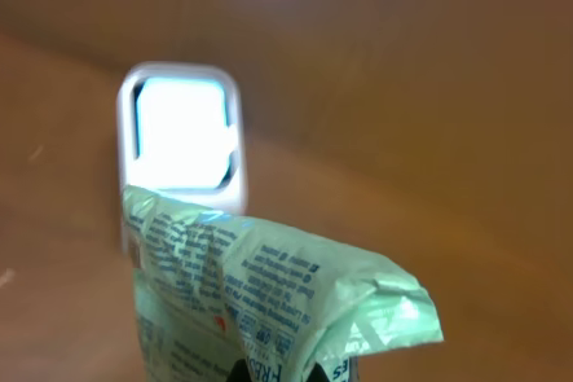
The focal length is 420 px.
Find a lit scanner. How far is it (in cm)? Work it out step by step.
Position in the image: (183, 135)
Opposite edges: (117, 140), (242, 137)
Apparent size = √((242 - 117)² + (140 - 137)²) = 125 px
Actual size ≈ 9.3 cm
Distance from the camera = focal length · actual size / apparent size = 420 · 9.3 / 125 = 31.2 cm
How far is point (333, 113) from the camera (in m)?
0.42
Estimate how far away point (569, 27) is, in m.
0.47
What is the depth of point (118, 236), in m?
0.35
